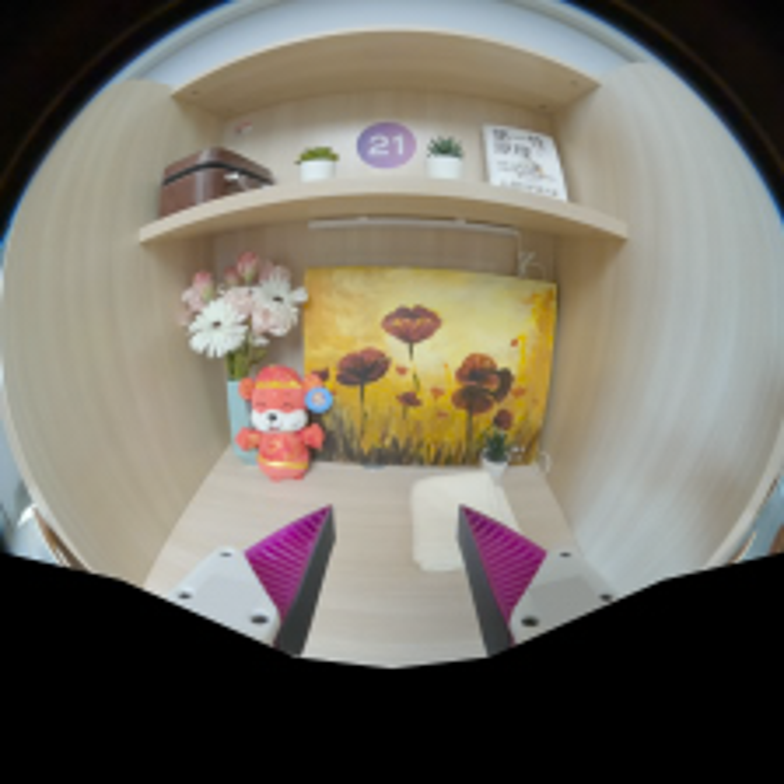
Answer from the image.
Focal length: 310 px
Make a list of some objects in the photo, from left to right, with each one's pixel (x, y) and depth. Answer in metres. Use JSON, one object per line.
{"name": "pink and white flower", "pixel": [201, 292], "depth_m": 0.444}
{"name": "brown leather box", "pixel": [211, 173], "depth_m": 0.279}
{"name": "light blue vase", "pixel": [236, 407], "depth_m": 0.547}
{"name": "pink and white flower", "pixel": [243, 299], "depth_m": 0.461}
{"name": "pink and white flower", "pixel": [246, 264], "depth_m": 0.458}
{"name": "pink and white flower", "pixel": [264, 320], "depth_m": 0.486}
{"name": "red plush toy", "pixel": [281, 432], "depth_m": 0.537}
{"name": "small potted plant", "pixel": [316, 162], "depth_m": 0.331}
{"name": "yellow flower painting", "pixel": [418, 365], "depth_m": 0.567}
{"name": "white cloth", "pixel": [435, 502], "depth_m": 0.488}
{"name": "small potted plant", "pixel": [442, 152], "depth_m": 0.322}
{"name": "small potted plant", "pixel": [498, 453], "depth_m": 0.574}
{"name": "white book", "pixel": [516, 159], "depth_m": 0.387}

